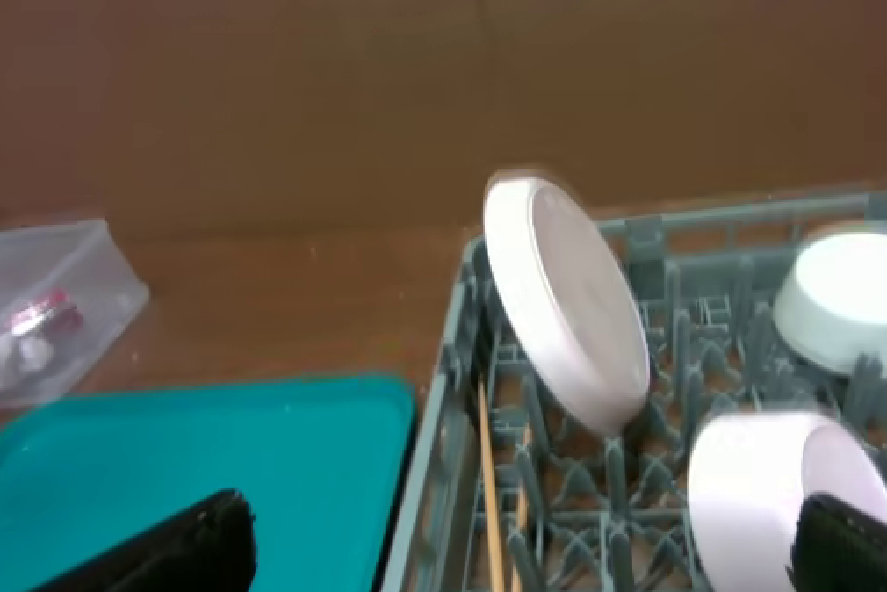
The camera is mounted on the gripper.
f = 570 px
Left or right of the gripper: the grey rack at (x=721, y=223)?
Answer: right
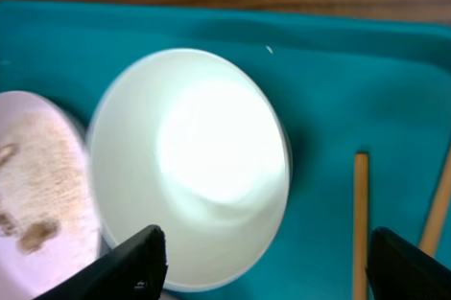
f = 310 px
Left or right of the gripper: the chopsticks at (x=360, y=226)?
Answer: right
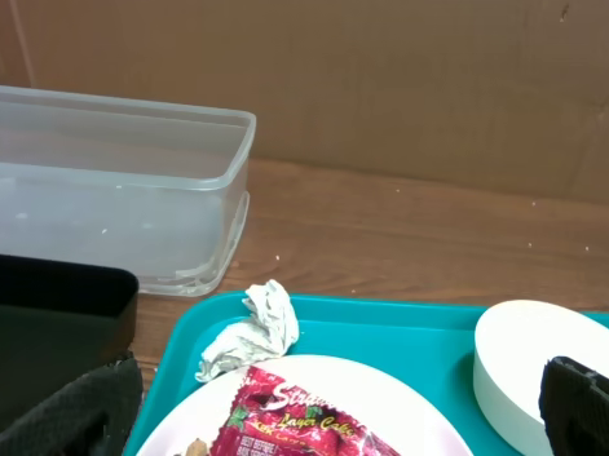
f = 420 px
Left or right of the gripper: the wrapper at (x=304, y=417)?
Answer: left
